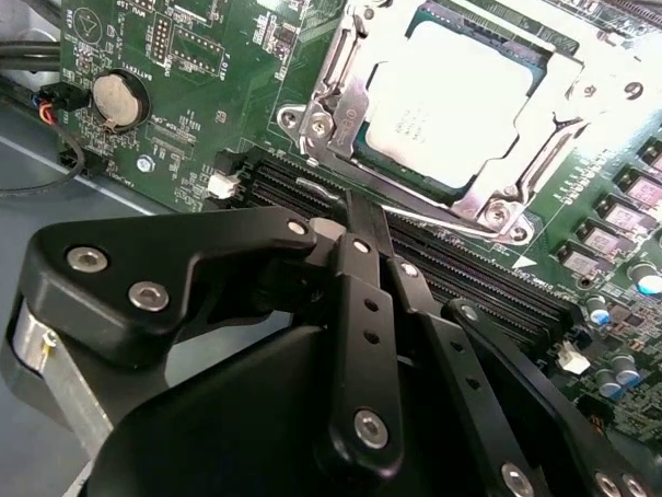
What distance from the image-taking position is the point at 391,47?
132mm

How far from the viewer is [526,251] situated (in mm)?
162

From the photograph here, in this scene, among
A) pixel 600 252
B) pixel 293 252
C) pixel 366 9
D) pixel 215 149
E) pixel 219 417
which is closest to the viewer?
pixel 219 417

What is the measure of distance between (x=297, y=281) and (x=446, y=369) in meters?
0.042

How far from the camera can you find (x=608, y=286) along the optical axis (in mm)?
161

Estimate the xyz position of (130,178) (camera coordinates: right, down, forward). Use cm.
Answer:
(-8.9, -3.1, 19.1)

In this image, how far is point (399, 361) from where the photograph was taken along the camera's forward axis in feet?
0.307

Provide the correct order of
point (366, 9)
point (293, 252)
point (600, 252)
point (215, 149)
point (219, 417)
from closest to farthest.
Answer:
1. point (219, 417)
2. point (293, 252)
3. point (366, 9)
4. point (600, 252)
5. point (215, 149)

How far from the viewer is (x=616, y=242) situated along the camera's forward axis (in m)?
0.146

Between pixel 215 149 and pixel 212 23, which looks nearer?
pixel 212 23

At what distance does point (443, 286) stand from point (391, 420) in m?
0.117

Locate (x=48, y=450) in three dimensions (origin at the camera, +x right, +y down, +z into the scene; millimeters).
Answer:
(-71, 51, 108)

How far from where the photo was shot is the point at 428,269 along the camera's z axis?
174mm

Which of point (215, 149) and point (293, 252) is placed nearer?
point (293, 252)

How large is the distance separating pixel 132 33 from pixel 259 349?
0.140 metres

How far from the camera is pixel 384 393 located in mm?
70

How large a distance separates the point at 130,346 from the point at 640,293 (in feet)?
0.565

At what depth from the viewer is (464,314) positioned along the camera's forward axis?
117 mm

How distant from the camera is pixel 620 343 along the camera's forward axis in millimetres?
171

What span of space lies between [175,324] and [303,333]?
26mm

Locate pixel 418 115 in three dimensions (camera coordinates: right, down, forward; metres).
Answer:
(0.028, -0.043, 0.140)

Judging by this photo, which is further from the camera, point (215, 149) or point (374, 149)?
point (215, 149)

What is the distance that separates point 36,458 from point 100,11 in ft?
0.488
